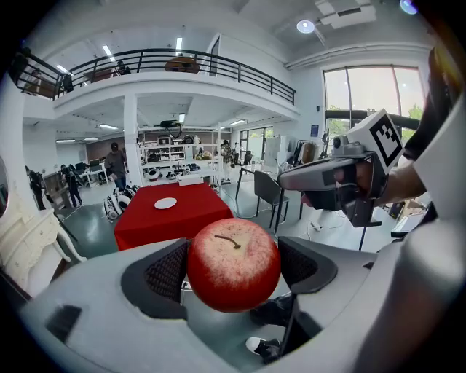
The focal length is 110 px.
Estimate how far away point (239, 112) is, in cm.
408.5
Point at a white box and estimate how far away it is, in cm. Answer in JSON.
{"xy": [183, 179], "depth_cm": 102.4}
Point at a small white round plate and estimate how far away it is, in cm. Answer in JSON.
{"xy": [164, 204], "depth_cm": 69.9}
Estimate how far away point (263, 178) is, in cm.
136.8
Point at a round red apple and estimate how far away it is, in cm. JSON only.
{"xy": [222, 264], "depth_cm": 7.1}
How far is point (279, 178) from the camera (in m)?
0.164
